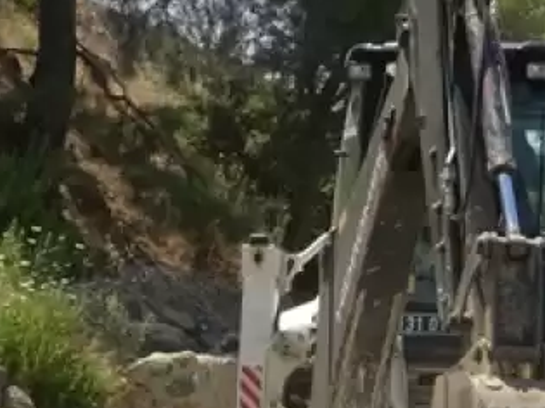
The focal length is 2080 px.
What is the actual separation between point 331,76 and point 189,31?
1.74 metres

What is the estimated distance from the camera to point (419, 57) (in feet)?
37.0

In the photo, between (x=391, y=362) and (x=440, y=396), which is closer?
(x=440, y=396)

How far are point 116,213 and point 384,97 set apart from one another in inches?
421

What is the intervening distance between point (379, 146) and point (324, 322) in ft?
3.66

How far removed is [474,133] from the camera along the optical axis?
10446mm

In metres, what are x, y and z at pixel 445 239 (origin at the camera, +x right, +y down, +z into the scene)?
(0.87, 0.18, 10.40)

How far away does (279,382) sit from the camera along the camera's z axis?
12.9 m

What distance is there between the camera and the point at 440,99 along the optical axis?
10.9m

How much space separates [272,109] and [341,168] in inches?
412

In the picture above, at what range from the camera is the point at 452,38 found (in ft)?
36.1

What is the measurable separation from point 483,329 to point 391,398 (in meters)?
2.45

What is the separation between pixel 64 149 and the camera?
74.6 ft

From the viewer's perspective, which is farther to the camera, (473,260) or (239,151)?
(239,151)

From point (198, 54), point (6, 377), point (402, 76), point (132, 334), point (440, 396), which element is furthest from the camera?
point (198, 54)

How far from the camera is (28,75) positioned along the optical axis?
2447cm

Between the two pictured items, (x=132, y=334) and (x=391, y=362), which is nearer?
(x=391, y=362)

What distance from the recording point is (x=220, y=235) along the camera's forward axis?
2263cm

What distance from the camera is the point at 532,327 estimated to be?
950 cm

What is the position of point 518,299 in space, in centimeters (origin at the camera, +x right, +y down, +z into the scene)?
(113, 44, 953)

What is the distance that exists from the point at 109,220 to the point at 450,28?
12.5 meters

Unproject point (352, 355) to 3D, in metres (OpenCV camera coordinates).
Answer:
(0.45, 0.86, 11.75)

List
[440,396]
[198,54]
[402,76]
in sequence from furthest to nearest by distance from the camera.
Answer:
[198,54] > [402,76] > [440,396]
